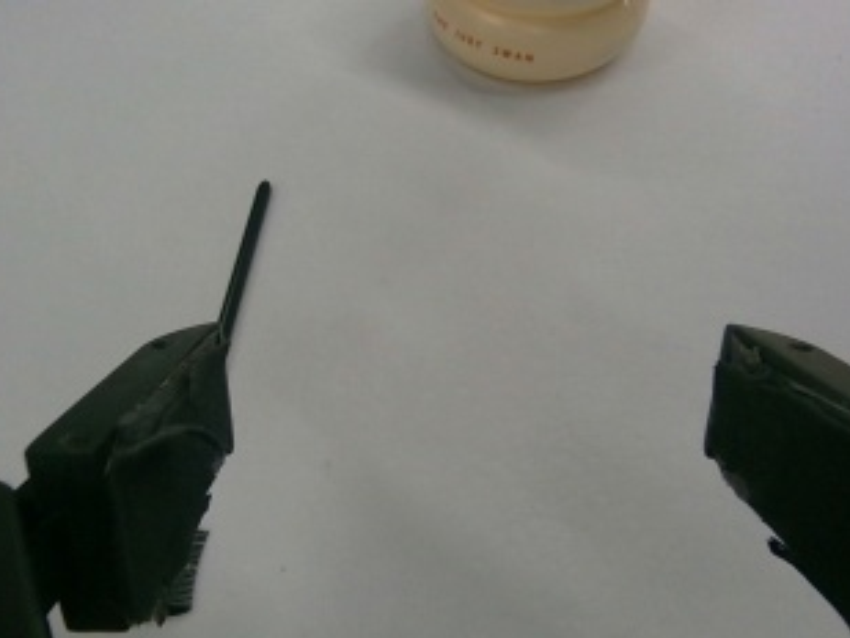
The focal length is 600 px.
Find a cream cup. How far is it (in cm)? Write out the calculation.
Position in the image: (537, 37)
Opposite edges: (441, 42), (631, 42)
Apparent span = 631 − 441 = 190 px
Physical span ≈ 8.3 cm
Distance = focal length × physical span ÷ apparent span = 600 × 8.3 ÷ 190 = 26.2 cm
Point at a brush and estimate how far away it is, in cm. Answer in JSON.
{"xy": [240, 268], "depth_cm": 23.0}
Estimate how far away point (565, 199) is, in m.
0.240
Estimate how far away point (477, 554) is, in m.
0.178
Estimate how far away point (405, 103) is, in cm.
27.1
